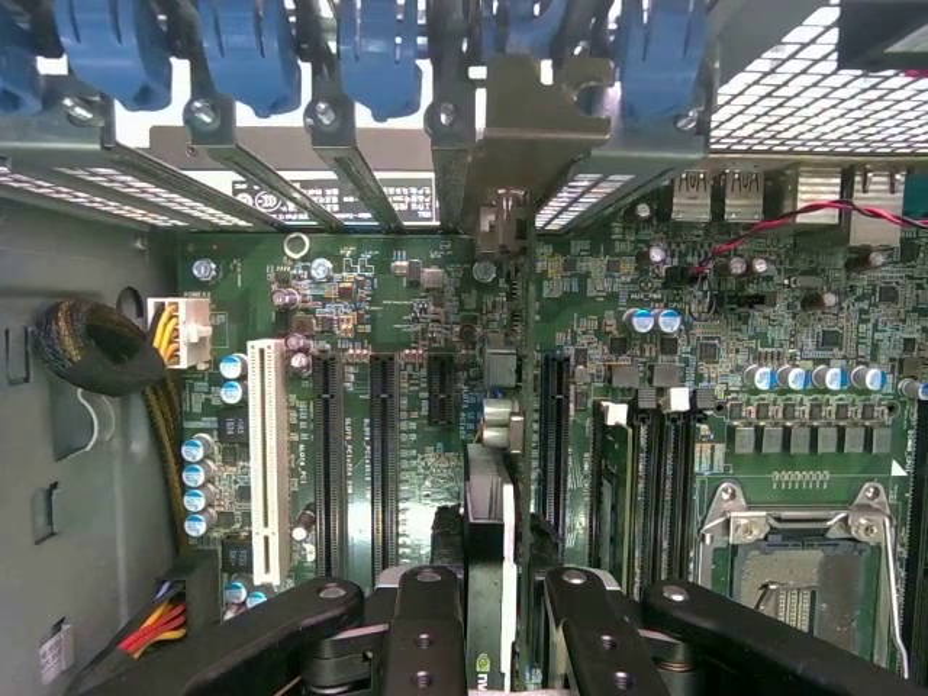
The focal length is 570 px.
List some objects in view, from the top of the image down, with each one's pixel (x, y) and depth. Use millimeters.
- blue plastic clip: [250, 45], 80 mm
- blue plastic clip: [118, 48], 81 mm
- blue plastic clip: [659, 61], 83 mm
- blue plastic clip: [380, 71], 84 mm
- white power connector: [192, 335], 185 mm
- white PCI slot: [266, 358], 194 mm
- black PCI slot: [440, 367], 202 mm
- black PCI slot: [383, 369], 203 mm
- silver capacitor: [863, 377], 204 mm
- silver capacitor: [825, 377], 203 mm
- silver capacitor: [790, 377], 202 mm
- black PCI slot: [328, 382], 204 mm
- black PCI slot: [554, 387], 205 mm
- silver capacitor: [912, 389], 208 mm
- green motherboard: [750, 438], 206 mm
- silver capacitor: [305, 524], 205 mm

